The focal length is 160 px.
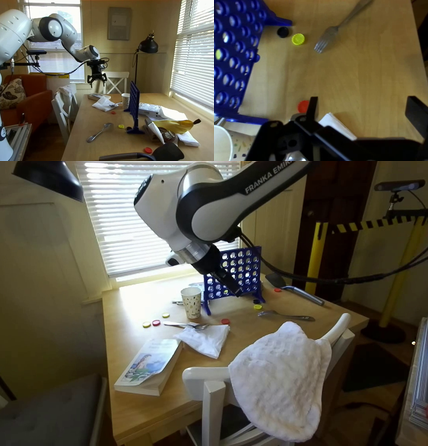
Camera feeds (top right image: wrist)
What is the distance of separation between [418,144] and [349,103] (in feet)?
0.894

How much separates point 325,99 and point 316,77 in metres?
0.059

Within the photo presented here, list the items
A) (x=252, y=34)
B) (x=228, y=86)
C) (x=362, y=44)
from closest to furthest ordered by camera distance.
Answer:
(x=228, y=86) → (x=252, y=34) → (x=362, y=44)

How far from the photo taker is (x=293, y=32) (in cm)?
45.5

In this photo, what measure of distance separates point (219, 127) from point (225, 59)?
0.385ft

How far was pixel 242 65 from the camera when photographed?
13.71 inches

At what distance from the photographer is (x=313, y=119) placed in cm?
12.0

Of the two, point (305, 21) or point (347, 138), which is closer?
point (347, 138)

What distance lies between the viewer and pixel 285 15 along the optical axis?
480mm

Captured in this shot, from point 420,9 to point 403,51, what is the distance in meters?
1.247

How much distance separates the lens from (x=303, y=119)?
115mm

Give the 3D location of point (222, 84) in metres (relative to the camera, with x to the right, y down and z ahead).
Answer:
(-0.172, 0.008, 0.301)

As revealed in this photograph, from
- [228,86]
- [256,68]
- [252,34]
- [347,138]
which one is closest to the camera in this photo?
[347,138]

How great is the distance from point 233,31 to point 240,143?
197 mm

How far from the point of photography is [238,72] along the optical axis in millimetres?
336

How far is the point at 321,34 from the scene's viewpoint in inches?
17.11

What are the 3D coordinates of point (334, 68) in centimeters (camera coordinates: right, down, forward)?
(3.2, -2.8, 39.4)

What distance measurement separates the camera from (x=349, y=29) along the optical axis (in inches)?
16.61

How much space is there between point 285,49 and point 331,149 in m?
0.391

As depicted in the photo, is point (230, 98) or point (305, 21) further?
point (305, 21)

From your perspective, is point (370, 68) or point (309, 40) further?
point (309, 40)

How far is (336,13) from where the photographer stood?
17.59 inches

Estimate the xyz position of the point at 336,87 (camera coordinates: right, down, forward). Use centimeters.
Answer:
(3.7, 1.5, 37.8)
